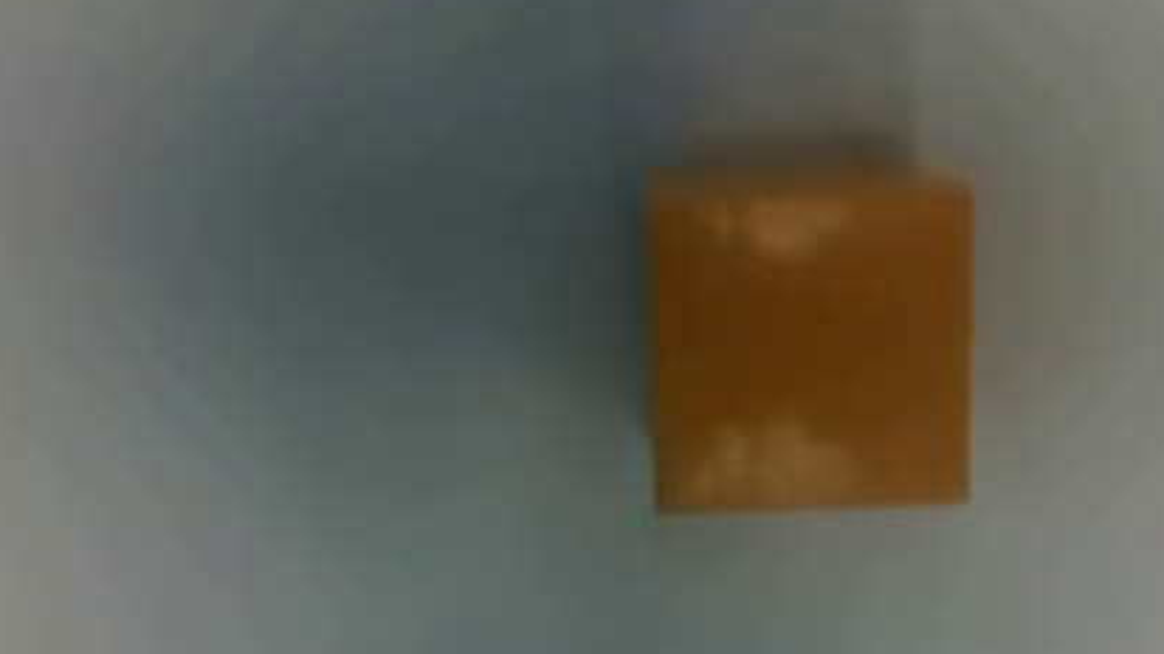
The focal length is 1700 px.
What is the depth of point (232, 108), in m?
0.244
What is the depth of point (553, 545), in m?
0.266
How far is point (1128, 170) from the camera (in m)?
0.253
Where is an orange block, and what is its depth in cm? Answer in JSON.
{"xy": [813, 291], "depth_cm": 20.9}
